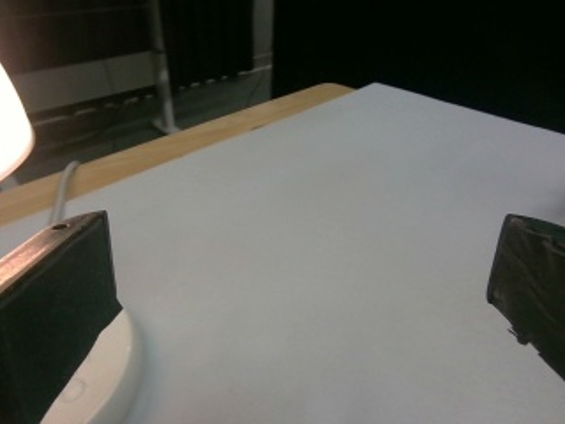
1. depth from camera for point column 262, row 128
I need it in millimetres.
494
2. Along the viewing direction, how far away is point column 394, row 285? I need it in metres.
0.285
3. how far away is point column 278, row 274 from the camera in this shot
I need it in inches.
11.3
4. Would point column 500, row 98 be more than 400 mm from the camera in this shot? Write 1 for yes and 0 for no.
1
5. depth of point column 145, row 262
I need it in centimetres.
28.9
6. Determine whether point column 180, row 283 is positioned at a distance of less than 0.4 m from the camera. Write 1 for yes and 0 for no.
1
